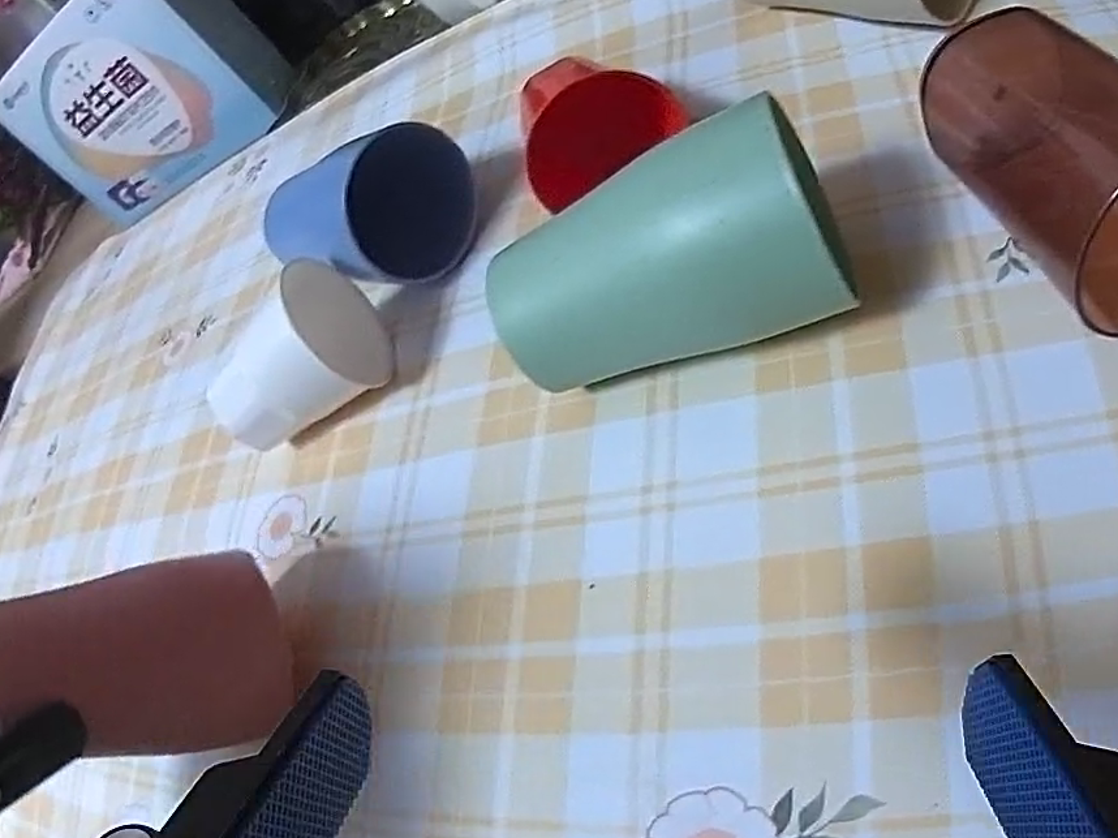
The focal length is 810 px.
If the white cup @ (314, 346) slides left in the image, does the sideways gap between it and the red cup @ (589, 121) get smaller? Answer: No.
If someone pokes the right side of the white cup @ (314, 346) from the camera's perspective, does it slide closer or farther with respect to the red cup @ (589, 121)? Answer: Farther.
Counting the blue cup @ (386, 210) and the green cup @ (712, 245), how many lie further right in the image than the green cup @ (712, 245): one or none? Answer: None.
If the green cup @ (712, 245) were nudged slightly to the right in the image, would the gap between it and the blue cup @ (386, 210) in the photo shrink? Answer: No.
